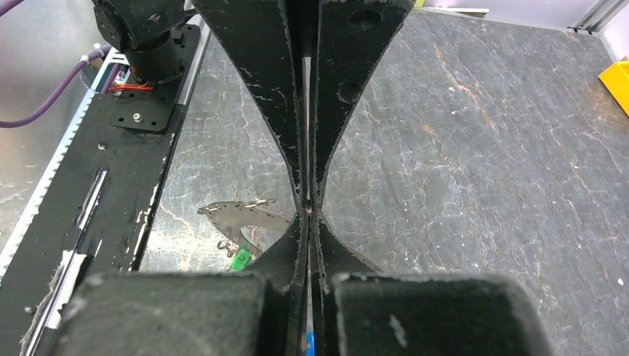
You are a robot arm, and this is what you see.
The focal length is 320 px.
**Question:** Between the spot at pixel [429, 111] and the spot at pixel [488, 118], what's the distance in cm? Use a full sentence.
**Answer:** A string stretched from the spot at pixel [429, 111] to the spot at pixel [488, 118] would measure 9.1cm.

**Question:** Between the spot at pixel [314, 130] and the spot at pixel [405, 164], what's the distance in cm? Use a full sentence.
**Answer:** A string stretched from the spot at pixel [314, 130] to the spot at pixel [405, 164] would measure 32.5cm.

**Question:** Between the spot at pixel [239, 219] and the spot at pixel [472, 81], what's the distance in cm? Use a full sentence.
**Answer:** A string stretched from the spot at pixel [239, 219] to the spot at pixel [472, 81] would measure 41.9cm.

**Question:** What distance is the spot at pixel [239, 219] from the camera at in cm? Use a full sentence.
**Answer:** The spot at pixel [239, 219] appears at a camera distance of 36.5cm.

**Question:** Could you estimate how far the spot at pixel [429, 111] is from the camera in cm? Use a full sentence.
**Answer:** The spot at pixel [429, 111] lies at roughly 47.0cm from the camera.

